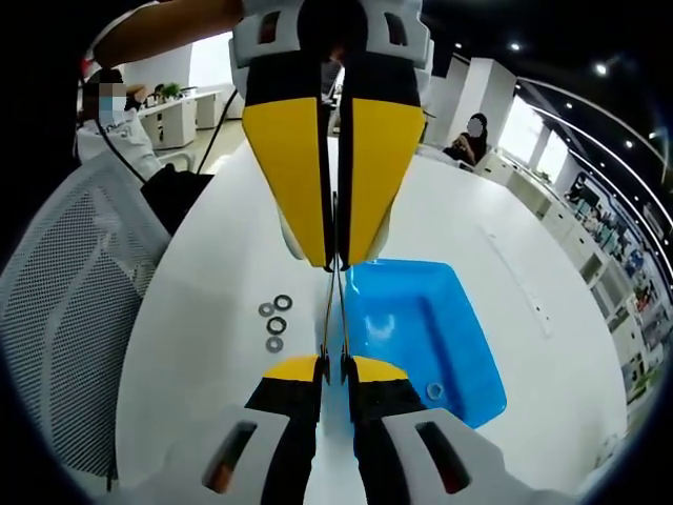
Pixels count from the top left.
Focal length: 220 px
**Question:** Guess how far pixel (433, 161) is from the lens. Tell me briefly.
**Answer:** About 76.3 cm.

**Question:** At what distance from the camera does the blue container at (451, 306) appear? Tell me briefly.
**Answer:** It's about 20.9 cm away.

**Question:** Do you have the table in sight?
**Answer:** yep

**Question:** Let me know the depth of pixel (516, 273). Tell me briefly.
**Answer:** The depth is 34.2 cm.

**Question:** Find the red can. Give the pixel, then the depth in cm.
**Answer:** I'd need a view that shows the red can, and this one doesn't.

